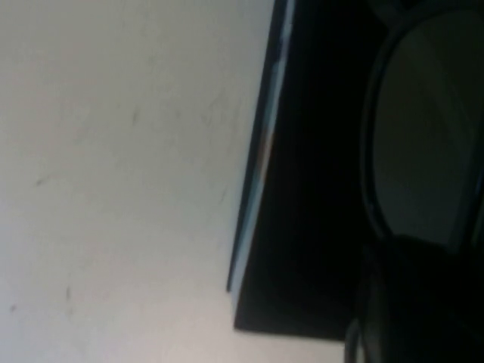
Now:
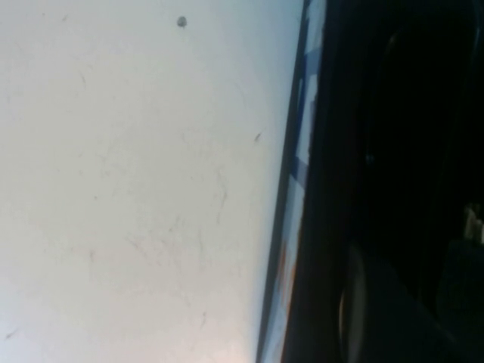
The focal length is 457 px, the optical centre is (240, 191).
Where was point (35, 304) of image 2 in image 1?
[72, 155]
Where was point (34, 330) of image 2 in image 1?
[66, 180]
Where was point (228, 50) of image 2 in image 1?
out of view
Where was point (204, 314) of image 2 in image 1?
[223, 192]
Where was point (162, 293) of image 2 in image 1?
[189, 166]
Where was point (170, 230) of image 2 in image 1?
[208, 109]
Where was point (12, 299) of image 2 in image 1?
[51, 147]
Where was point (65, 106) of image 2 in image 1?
out of view
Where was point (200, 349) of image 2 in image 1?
[213, 223]
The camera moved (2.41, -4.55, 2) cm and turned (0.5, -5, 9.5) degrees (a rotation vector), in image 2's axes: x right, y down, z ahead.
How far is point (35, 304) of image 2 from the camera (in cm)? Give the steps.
In image 1: (72, 155)
Lens distortion: small
With the camera's turn undone = (72, 155) rotated by (-0.5, 5, -9.5) degrees = (113, 184)
Parallax in y = 184 - 304 = -120 px
Pixels from centre = 184 - 191 = -7 px
Depth = (focal length * move down - pixels from centre * move ahead) / parallax = (457 * (-4.55) - (-7) * 2) / (-120) = (-2079.35 - (-14)) / (-120) = -2065.35 / (-120) = 17.2 cm
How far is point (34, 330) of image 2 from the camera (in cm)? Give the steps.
In image 1: (66, 180)
Lens distortion: small
With the camera's turn undone = (66, 180) rotated by (-0.5, 5, -9.5) degrees = (111, 209)
Parallax in y = 209 - 330 = -121 px
Pixels from centre = 209 - 191 = 18 px
Depth = (focal length * move down - pixels from centre * move ahead) / parallax = (457 * (-4.55) - 18 * 2) / (-121) = (-2079.35 - 36) / (-121) = -2115.35 / (-121) = 17.5 cm
